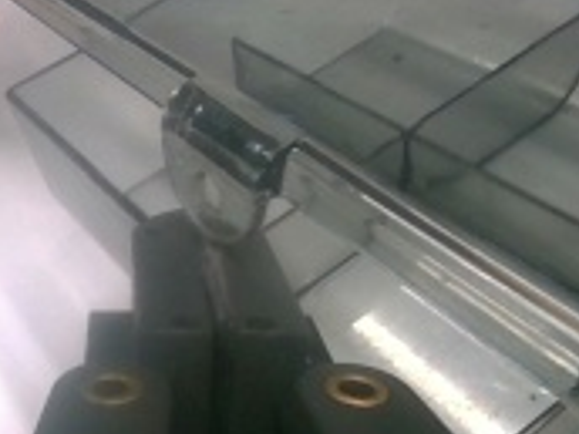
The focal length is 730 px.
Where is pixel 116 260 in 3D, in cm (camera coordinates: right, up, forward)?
(-4.2, -1.1, 17.5)

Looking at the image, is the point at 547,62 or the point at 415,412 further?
the point at 547,62

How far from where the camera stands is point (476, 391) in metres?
0.144

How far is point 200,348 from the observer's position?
0.256 feet

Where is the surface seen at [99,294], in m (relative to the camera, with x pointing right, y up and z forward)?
(-0.046, -0.019, 0.171)

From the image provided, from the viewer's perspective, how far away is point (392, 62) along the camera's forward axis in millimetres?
221

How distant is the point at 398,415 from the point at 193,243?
41 mm

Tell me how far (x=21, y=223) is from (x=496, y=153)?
0.122m

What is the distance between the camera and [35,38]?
0.856 ft

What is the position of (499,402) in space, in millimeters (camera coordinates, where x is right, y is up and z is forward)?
(37, -34, 142)

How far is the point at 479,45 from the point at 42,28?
152 mm

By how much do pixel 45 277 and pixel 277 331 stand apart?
0.116m

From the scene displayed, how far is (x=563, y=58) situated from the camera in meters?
0.192

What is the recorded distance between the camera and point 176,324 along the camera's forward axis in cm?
7.9

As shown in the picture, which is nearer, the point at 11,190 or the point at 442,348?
the point at 442,348

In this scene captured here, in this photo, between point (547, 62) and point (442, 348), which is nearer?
point (442, 348)

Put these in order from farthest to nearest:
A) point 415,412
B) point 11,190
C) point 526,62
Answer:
point 11,190 > point 526,62 > point 415,412

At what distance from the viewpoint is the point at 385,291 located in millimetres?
163

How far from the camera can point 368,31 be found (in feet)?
0.753

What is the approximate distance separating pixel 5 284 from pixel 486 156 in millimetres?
122

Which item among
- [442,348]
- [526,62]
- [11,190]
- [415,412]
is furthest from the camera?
[11,190]

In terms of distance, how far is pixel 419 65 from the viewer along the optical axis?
8.58 inches
